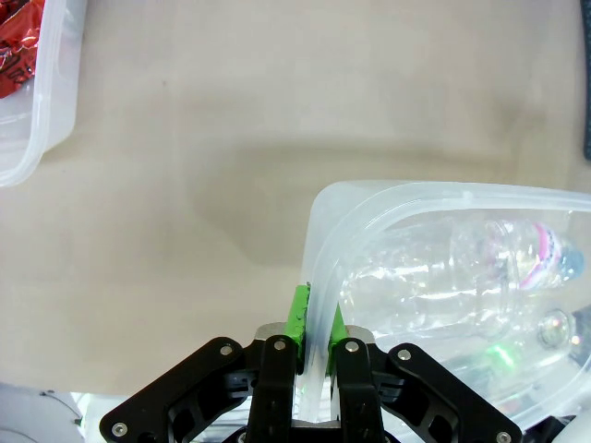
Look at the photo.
Operator: How far into the scene is the spot at (537,134), counting from the camera in cm? A rough figure will do.
Robot: 33
Operator: How far into the scene is the spot at (114,96), counting from the camera in cm? A rough figure will do.
Robot: 24
Operator: How far into the scene is the spot at (121,320), counting from the camera in cm? A rough figure will do.
Robot: 30
Operator: How far into the scene is the spot at (343,107), counting from the camera in cm? A rough figure will do.
Robot: 28
